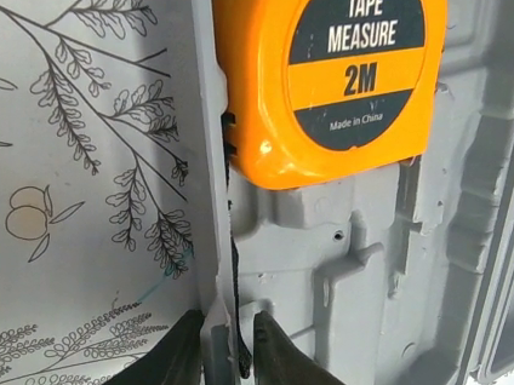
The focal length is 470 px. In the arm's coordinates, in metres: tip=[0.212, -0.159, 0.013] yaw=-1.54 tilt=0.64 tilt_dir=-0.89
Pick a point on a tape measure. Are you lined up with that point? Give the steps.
Tape measure: pixel (329, 47)
Going straight down, the gripper lands at: (224, 318)
Gap right in the picture ≈ 0.015 m
Gap up in the picture ≈ 0.080 m
Picture right, in the arm's axes = (cos(yaw), sin(yaw)) = (cos(-1.54), sin(-1.54)) = (0.031, -1.000)
Picture up, in the arm's axes = (-sin(yaw), cos(yaw)) = (1.000, 0.031)
Move = gap right · picture right + gap up · picture up = 0.015 · (0.031, -1.000) + 0.080 · (1.000, 0.031) = (0.080, -0.013) m
New position = tip + move = (0.212, -0.159) + (0.080, -0.013) = (0.292, -0.172) m
Length of the move = √(0.080² + (-0.013)²) = 0.081 m
Lined up (within 0.02 m)? 0.081 ≥ 0.02, so no
